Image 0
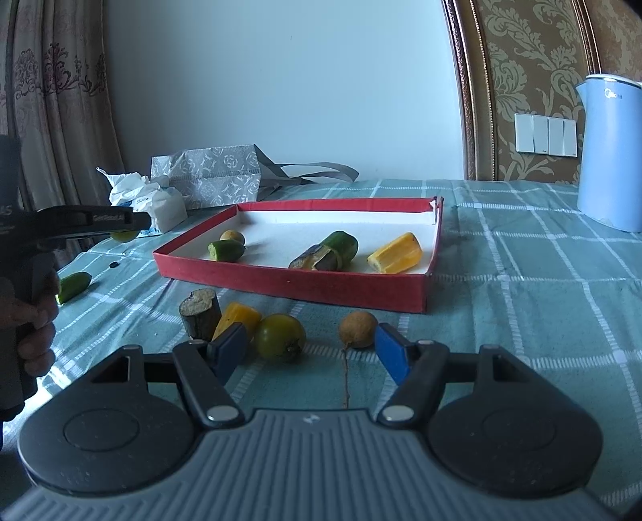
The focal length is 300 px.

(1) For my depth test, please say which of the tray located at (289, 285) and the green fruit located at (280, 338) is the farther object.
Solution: the tray
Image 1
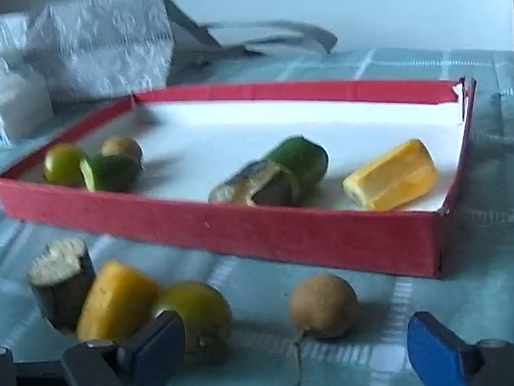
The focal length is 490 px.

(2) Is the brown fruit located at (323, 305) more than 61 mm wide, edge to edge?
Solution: no
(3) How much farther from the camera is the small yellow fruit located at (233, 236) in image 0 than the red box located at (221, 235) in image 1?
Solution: 117 mm
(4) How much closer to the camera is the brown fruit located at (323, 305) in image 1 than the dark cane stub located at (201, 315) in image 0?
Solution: 32 mm
